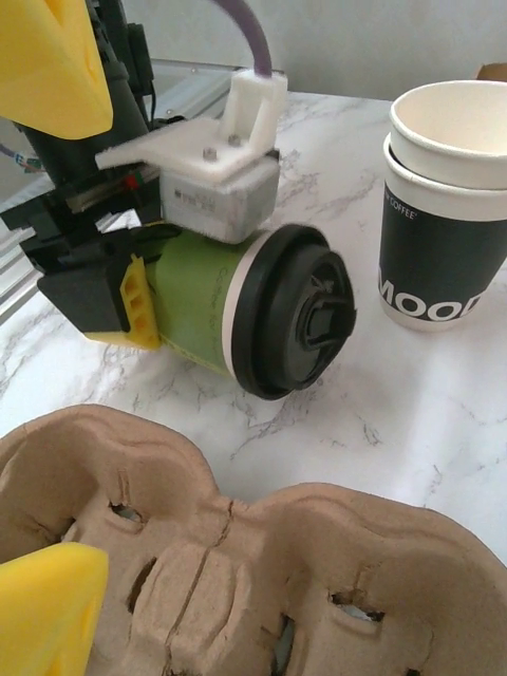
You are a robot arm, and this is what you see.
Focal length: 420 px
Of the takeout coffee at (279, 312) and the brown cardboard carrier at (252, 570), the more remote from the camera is the takeout coffee.
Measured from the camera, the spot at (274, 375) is 7 in away.
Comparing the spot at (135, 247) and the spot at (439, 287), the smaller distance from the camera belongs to the spot at (135, 247).
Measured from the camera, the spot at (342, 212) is 15 in away.
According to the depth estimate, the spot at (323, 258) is 7 in from the camera.
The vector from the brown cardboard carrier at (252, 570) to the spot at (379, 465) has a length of 4 in.
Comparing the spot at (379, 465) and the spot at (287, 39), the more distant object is the spot at (287, 39).
